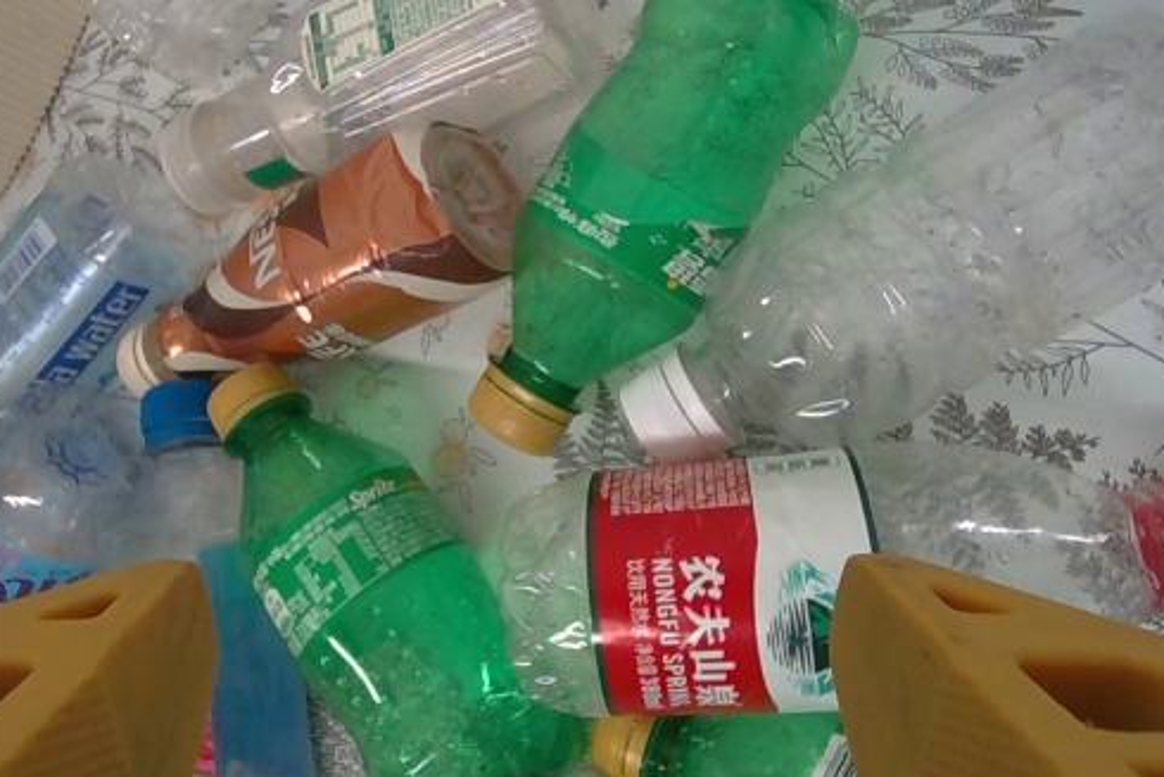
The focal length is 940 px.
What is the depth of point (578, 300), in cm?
26.3
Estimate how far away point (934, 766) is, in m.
0.073
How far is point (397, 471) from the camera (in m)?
0.289
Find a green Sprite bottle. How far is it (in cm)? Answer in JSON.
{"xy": [362, 635], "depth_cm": 25.7}
